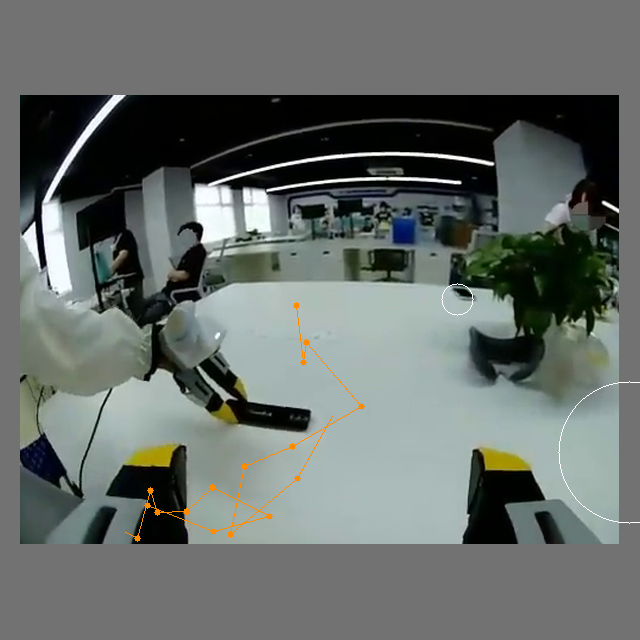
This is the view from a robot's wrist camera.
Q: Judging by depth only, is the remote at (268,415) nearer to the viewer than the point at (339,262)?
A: yep
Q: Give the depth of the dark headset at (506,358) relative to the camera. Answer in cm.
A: approx. 41 cm
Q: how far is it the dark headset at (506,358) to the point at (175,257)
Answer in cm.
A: approx. 383 cm
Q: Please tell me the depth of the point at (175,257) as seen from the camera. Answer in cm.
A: approx. 315 cm
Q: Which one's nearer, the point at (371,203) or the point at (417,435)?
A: the point at (417,435)
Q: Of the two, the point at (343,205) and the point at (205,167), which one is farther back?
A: the point at (343,205)
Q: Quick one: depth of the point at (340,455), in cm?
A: approx. 30 cm
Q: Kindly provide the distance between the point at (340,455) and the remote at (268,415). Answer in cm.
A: approx. 13 cm
